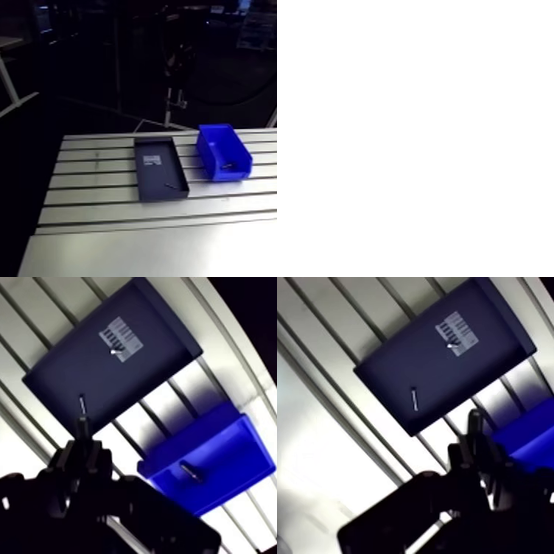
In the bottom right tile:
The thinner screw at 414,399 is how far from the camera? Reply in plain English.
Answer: Measured from the camera, the thinner screw at 414,399 is 39 centimetres away.
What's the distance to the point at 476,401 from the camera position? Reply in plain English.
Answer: The point at 476,401 appears at a camera distance of 40 centimetres.
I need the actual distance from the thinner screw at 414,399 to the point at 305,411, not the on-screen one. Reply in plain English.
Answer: The 3D distance between the thinner screw at 414,399 and the point at 305,411 comes to 17 centimetres.
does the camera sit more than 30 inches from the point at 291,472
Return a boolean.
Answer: False
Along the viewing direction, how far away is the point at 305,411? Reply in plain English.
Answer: The camera is separated from the point at 305,411 by 41 centimetres.
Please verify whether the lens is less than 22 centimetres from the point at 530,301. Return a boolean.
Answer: False
